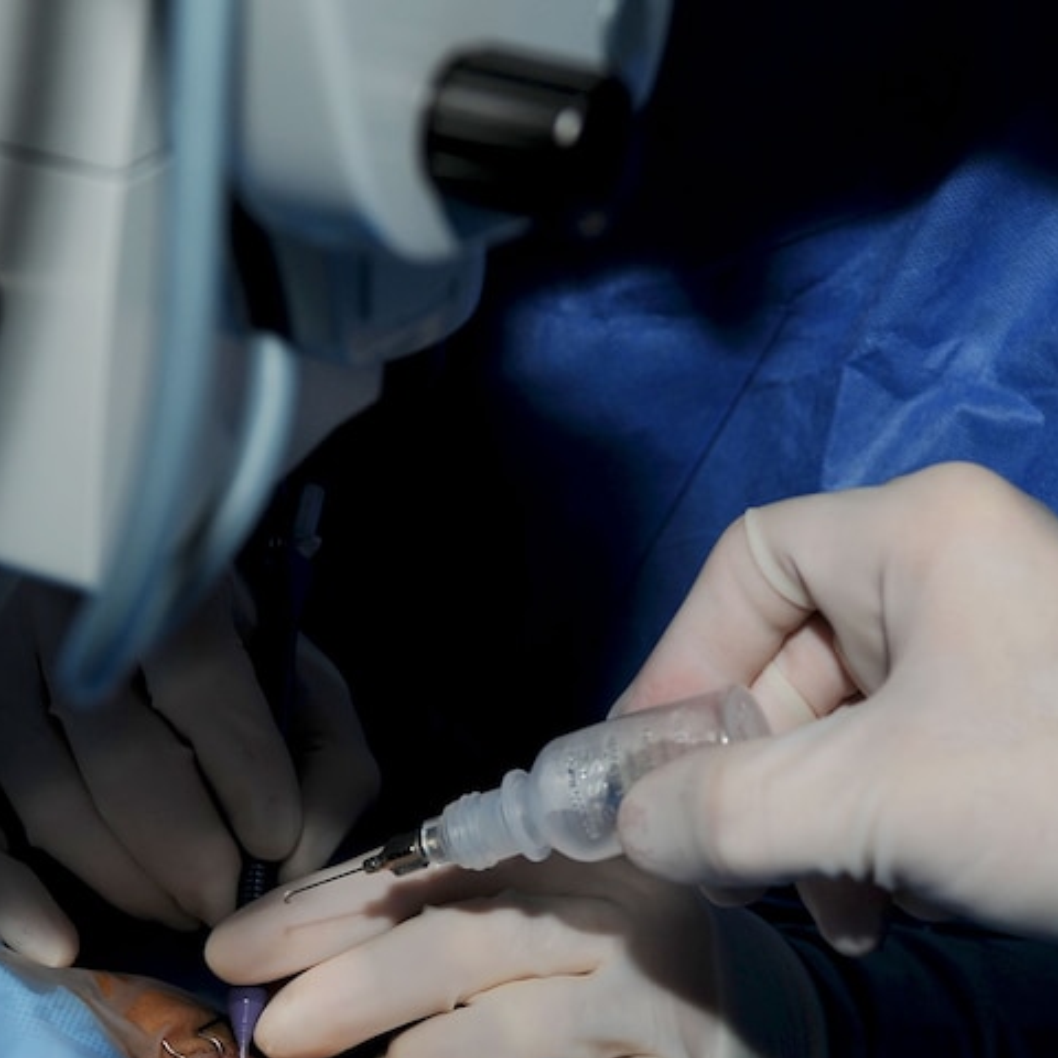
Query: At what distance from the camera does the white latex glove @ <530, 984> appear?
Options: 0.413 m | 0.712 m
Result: 0.712 m
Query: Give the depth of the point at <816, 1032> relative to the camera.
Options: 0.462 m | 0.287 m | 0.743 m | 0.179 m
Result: 0.743 m
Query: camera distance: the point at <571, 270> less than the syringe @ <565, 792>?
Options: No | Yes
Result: No
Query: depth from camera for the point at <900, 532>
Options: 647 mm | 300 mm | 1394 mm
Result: 647 mm
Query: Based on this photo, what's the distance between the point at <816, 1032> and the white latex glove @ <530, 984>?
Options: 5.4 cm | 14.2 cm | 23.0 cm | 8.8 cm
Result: 8.8 cm
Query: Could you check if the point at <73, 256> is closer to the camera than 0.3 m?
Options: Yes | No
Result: No
